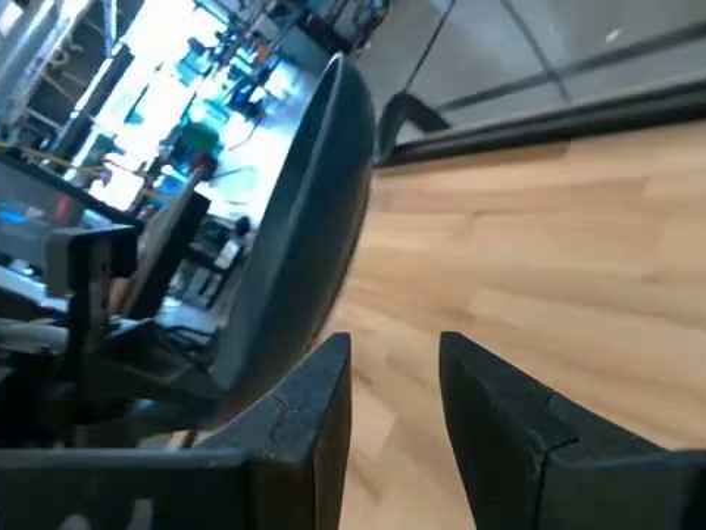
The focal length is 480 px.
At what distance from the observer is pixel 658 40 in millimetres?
1530

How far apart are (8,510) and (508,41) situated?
8.632 ft

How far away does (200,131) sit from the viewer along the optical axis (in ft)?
14.969

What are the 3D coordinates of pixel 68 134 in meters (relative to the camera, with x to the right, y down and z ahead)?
(-2.551, -1.167, 4.246)

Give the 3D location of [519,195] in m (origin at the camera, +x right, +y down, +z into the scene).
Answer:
(0.138, -0.057, 0.391)

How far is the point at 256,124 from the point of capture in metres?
4.706

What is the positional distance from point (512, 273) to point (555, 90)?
1.747 meters

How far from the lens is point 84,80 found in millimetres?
4254

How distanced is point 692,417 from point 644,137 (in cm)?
19.0

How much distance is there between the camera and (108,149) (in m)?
4.333

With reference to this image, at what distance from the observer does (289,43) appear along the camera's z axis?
4.415 m

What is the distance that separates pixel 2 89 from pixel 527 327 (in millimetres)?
5001

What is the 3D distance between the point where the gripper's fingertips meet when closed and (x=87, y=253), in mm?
205

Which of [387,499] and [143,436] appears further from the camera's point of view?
[387,499]

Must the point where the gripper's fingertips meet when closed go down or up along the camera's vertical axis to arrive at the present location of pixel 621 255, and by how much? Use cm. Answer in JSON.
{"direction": "up", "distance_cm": 2.5}

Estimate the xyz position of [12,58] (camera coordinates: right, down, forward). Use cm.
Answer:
(-286.5, -174.0, 397.9)

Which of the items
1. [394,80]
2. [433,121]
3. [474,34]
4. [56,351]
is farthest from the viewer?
[394,80]

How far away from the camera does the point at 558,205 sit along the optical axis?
35.3 cm

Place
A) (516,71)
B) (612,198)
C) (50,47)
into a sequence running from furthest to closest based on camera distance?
1. (50,47)
2. (516,71)
3. (612,198)

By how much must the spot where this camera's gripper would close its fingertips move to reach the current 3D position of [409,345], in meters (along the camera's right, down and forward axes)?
(0.038, 0.050, 0.303)

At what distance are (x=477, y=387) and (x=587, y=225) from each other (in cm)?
28.2

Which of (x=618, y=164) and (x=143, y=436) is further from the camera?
(x=618, y=164)

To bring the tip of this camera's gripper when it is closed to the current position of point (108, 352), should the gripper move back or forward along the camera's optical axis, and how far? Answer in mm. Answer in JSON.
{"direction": "forward", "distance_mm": 141}

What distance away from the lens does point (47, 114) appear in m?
4.199

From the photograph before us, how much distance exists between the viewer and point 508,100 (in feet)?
6.706

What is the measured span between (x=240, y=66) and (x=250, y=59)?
12.2 centimetres

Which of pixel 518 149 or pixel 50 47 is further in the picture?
pixel 50 47
